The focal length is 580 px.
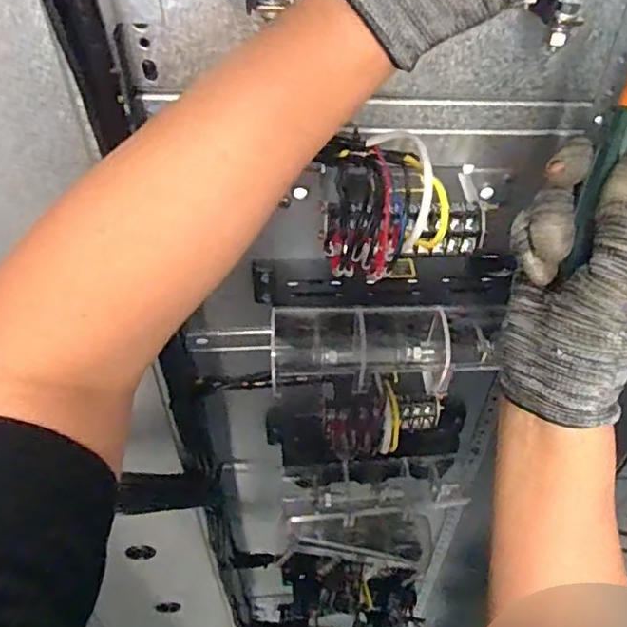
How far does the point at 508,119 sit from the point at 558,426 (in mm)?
191

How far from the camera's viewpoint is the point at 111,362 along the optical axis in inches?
10.86

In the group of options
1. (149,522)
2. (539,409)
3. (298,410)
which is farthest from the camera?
(149,522)

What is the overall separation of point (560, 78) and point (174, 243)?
24.8cm

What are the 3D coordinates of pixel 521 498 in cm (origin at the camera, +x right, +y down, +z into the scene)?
(11.4, 10.1, 31.0)

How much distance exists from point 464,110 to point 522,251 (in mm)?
112

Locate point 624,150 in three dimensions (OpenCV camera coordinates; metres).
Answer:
(0.144, -0.076, 0.251)

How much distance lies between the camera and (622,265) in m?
0.241

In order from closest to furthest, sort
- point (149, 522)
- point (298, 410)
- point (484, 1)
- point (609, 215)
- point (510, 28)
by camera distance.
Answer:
point (484, 1) < point (609, 215) < point (510, 28) < point (298, 410) < point (149, 522)

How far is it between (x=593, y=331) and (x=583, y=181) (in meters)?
0.074

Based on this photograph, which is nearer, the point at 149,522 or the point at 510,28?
the point at 510,28

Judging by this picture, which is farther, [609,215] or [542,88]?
[542,88]

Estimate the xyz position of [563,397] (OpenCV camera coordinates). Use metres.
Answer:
(0.120, 0.040, 0.267)

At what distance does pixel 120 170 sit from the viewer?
9.83 inches

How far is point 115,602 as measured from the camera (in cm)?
84.8

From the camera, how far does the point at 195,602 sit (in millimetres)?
910

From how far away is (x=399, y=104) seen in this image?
1.117 feet

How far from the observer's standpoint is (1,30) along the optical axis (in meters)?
0.307

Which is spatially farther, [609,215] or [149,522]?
[149,522]

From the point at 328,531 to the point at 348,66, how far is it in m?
0.639

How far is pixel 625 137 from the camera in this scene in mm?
250

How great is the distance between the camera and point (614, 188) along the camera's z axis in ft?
0.812

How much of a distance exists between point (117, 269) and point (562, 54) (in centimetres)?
27.1
